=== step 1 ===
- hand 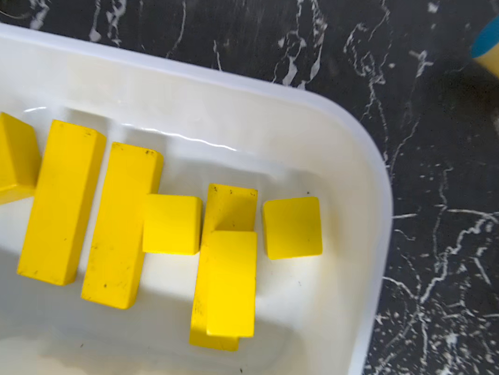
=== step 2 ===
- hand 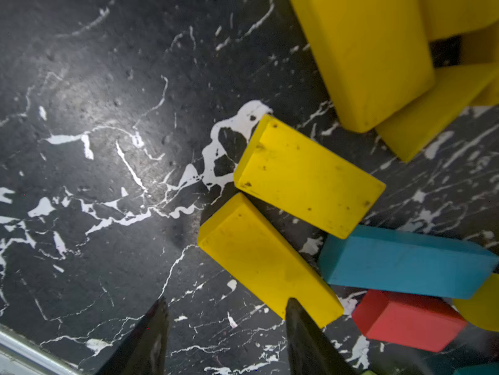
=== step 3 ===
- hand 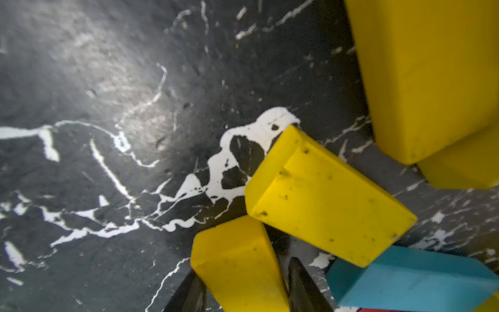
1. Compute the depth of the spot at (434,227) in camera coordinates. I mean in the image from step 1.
approx. 20.6 cm
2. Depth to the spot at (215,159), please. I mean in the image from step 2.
approx. 9.8 cm
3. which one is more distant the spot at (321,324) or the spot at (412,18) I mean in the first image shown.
the spot at (412,18)
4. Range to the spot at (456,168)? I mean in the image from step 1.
approx. 21.1 cm
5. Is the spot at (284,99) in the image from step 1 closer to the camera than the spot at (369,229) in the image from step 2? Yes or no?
no
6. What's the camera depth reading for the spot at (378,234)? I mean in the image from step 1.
approx. 14.1 cm
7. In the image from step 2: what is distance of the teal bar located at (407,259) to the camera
approx. 11.7 cm
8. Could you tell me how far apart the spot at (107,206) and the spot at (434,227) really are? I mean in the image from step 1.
approx. 20.5 cm
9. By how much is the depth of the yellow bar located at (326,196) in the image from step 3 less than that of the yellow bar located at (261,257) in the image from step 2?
3.9 cm
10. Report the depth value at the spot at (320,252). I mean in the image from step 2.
approx. 12.7 cm
